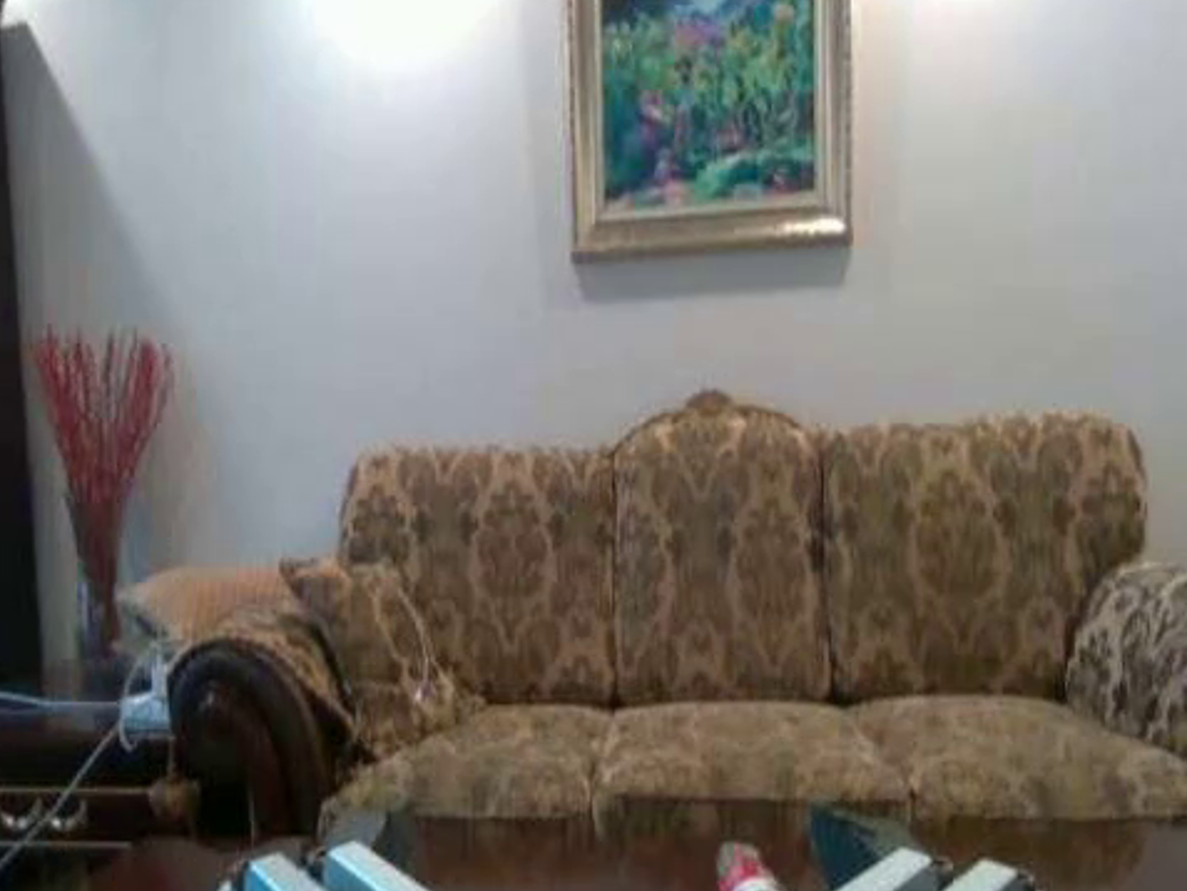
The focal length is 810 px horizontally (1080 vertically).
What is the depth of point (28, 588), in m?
2.579
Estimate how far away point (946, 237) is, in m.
2.272
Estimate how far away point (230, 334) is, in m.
2.523
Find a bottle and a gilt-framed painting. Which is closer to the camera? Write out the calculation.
Bottle: at (745, 884), depth ~ 72.1 cm
Gilt-framed painting: at (707, 55), depth ~ 230.3 cm
Comparison: 72.1 < 230.3
Closer to the camera: bottle
